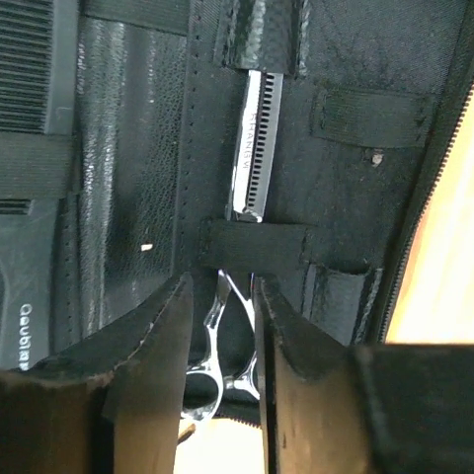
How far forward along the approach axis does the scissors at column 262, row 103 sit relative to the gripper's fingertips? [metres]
0.033 metres

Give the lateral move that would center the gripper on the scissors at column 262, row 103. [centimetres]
Right 1.3 centimetres

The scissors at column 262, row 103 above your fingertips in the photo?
Yes

